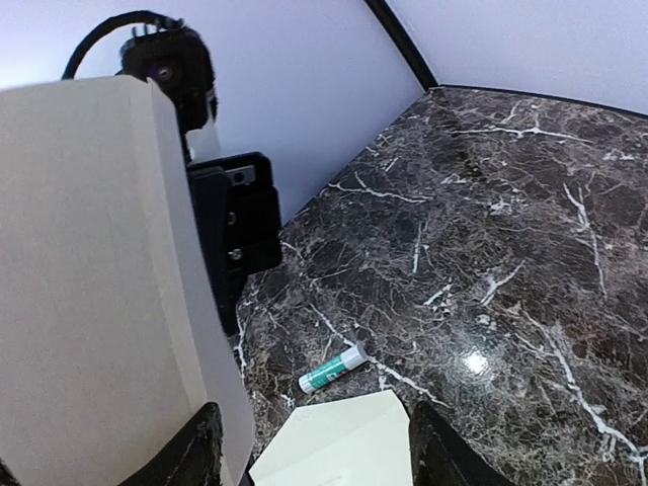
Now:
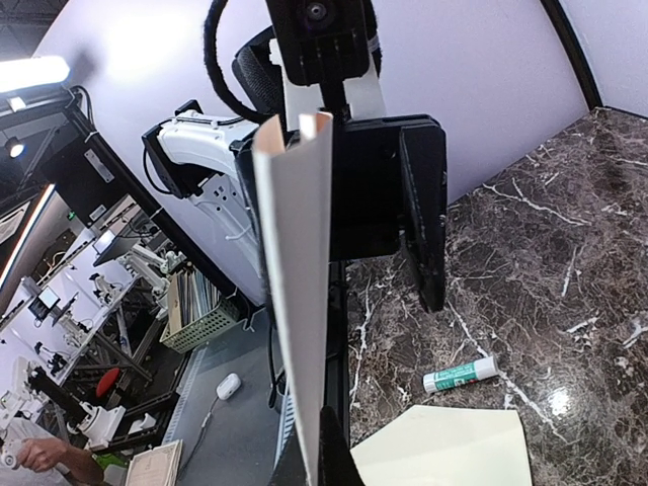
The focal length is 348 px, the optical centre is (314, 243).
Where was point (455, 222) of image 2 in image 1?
[306, 226]
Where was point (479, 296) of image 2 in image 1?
[337, 291]
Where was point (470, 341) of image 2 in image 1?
[336, 336]
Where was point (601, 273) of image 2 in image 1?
[448, 242]
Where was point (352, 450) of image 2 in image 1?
[256, 463]
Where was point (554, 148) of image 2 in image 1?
[392, 135]
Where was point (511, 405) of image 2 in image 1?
[387, 385]
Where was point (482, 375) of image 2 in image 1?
[352, 364]
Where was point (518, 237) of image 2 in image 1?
[365, 227]
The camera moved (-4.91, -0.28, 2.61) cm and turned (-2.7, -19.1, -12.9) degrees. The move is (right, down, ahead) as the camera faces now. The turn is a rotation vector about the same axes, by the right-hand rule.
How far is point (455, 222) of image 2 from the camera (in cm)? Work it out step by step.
In image 1: (306, 226)
Lens distortion: too large to triangulate
Depth ~ 62.6 cm
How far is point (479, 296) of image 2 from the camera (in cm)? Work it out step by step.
In image 1: (337, 291)
Lens distortion: too large to triangulate
Depth ~ 45.0 cm
